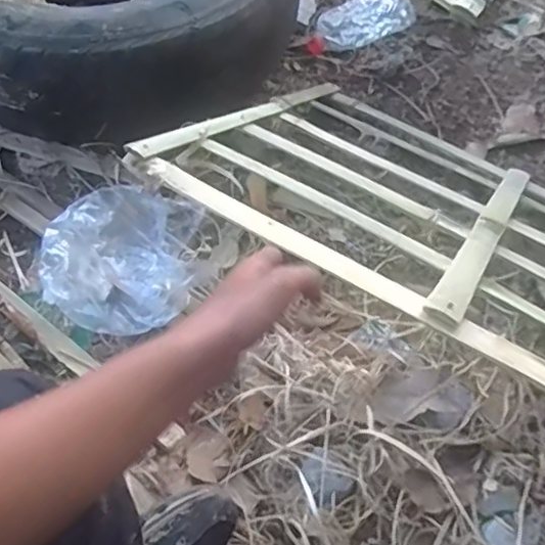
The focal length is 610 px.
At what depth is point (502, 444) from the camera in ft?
2.289

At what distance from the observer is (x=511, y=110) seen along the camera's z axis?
0.989 metres

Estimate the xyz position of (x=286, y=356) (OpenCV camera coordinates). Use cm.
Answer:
(1.2, 9.0, 71.1)

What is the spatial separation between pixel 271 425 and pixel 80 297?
258mm

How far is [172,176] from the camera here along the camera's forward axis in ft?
1.718

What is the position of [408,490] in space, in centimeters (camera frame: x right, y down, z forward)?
(12.6, 20.6, 64.9)

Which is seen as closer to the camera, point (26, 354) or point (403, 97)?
point (26, 354)

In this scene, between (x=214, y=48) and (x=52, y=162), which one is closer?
(x=214, y=48)

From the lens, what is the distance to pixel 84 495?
38.0 cm

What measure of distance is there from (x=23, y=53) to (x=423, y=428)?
2.030 ft

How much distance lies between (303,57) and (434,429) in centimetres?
59.2

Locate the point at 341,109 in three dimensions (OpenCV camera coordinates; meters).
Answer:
(0.100, -0.247, 0.918)

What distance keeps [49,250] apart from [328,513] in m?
0.398

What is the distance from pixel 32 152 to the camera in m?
0.833

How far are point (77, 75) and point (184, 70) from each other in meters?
0.137

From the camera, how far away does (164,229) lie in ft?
2.561

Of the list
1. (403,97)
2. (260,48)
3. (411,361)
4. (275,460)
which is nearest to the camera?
(275,460)

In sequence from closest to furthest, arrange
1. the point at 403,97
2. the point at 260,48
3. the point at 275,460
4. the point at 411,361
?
the point at 275,460 < the point at 411,361 < the point at 260,48 < the point at 403,97

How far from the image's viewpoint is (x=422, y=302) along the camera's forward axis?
46.8 centimetres

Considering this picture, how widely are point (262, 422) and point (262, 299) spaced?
293mm

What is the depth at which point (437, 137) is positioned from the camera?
0.941 metres

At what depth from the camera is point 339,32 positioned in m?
1.004
